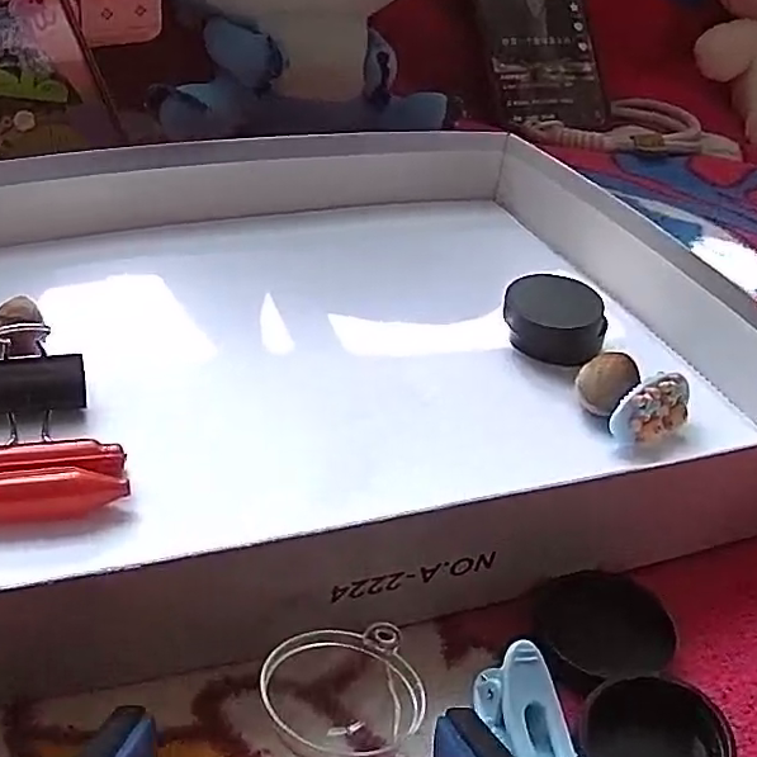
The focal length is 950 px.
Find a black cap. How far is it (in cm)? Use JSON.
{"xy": [553, 318], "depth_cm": 28.9}
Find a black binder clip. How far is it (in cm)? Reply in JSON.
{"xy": [27, 386], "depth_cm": 24.5}
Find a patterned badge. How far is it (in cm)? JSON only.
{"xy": [652, 407], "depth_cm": 25.7}
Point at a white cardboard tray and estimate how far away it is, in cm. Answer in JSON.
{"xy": [183, 576], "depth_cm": 17.0}
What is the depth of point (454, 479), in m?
0.246
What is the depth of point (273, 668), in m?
0.188
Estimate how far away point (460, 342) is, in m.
0.301
